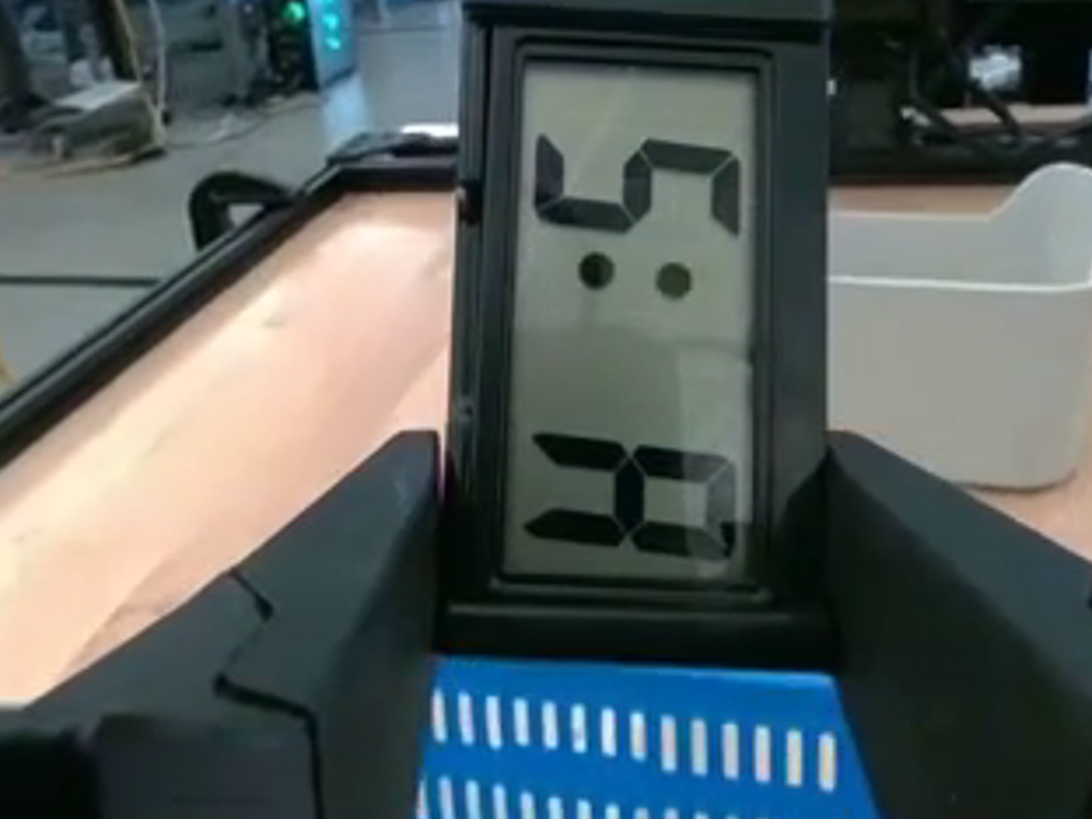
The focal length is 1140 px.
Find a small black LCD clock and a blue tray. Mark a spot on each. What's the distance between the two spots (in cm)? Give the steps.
Small black LCD clock: pixel (635, 442), depth ≈ 9.9 cm
Blue tray: pixel (666, 782), depth ≈ 27.0 cm
Gap across the image ≈ 11.0 cm
Depth gap = 27.0 − 9.9 = 17.1 cm
Total distance = √(gap across the image² + depth gap²) = √(11.0² + 17.1²) = 20.3 cm
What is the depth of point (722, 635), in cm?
9.5
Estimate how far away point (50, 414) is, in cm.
54.8
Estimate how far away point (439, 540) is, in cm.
9.7
